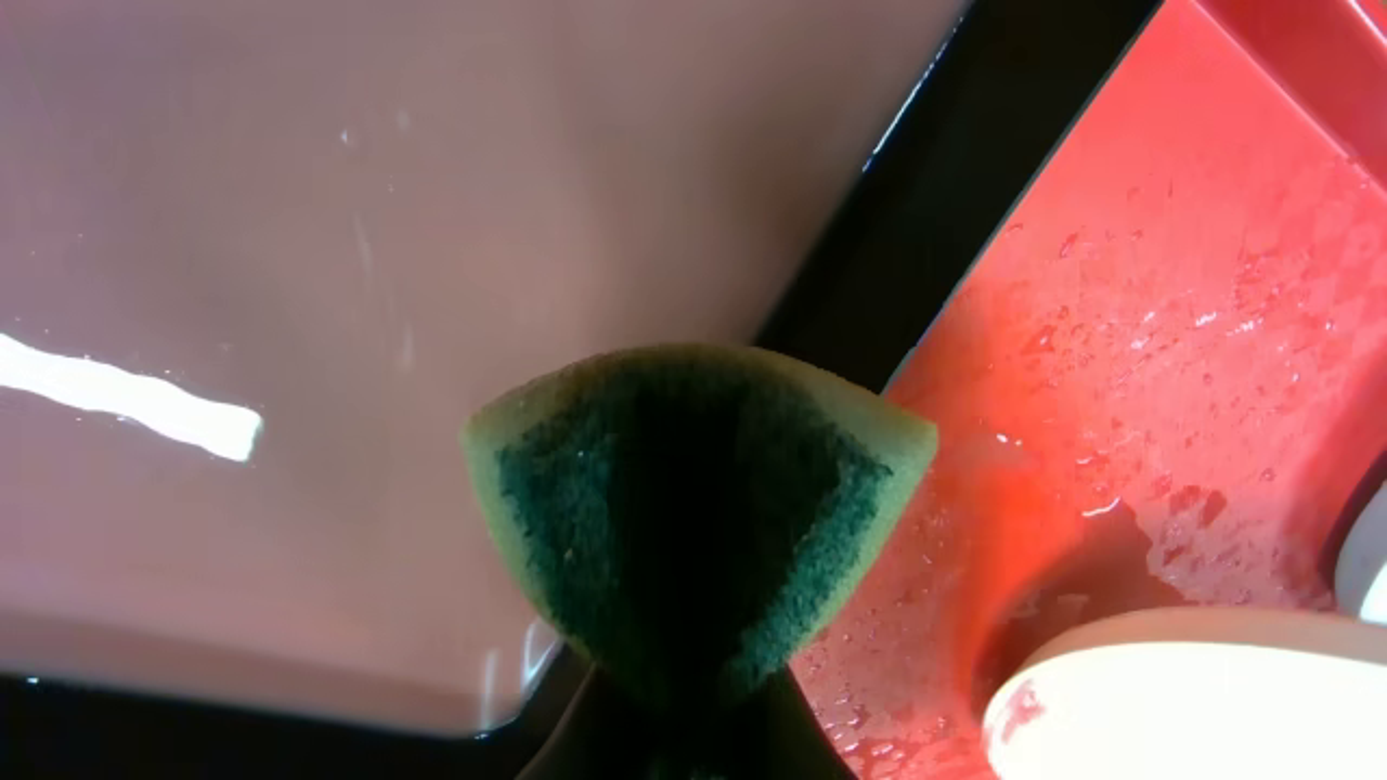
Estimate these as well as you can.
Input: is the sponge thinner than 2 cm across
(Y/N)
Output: N
